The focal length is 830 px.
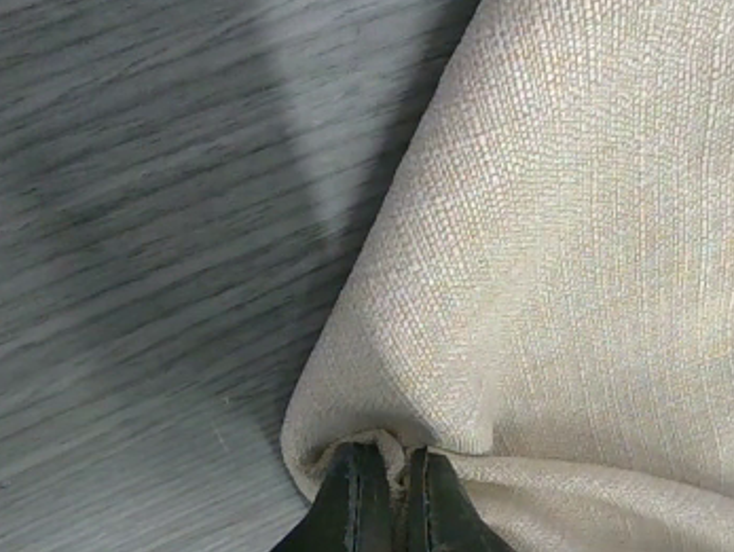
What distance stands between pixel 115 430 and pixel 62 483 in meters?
0.01

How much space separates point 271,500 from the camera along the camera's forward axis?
153mm

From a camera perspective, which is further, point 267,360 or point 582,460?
point 582,460

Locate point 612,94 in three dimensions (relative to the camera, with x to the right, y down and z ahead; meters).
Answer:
(0.036, -0.026, 0.122)

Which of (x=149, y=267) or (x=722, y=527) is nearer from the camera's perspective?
(x=149, y=267)

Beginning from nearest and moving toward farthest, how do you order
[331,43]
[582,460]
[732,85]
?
[331,43] → [732,85] → [582,460]

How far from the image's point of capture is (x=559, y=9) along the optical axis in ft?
0.36

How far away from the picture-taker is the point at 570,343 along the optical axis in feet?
0.50

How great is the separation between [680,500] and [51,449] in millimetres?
129

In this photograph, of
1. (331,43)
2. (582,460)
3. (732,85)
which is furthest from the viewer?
(582,460)

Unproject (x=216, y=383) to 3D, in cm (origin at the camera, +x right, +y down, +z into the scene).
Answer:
(-2.4, 1.7, 13.4)

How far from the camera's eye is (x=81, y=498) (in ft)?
0.45

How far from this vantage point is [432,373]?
5.19 inches

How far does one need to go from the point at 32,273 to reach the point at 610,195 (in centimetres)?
8.8

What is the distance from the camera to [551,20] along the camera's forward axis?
0.366 ft

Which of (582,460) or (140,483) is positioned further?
(582,460)

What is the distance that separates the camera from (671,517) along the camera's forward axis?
0.573 feet

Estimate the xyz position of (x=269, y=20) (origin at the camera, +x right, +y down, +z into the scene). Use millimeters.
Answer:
(-12, -31, 106)

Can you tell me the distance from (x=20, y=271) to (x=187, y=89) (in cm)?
3.3

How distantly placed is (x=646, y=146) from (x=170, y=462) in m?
0.09

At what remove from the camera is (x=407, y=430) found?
13.9cm

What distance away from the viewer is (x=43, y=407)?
0.12 m
